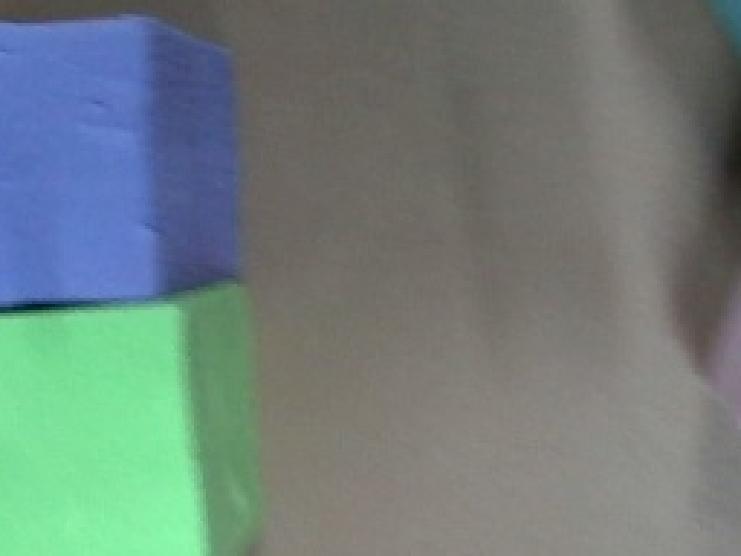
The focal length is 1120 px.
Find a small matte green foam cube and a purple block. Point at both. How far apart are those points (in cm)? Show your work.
Small matte green foam cube: at (91, 444), depth ≈ 22.8 cm
Purple block: at (65, 169), depth ≈ 22.8 cm
Offset across the image ≈ 5.6 cm
Depth offset = 22.8 - 22.8 = 0.0 cm
Straight-line distance = sqrt(offset across the image^2 + depth offset^2) = sqrt(5.6^2 + 0.0^2) = 5.6 cm
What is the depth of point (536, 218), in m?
0.273
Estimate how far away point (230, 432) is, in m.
0.257
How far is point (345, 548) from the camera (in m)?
0.280
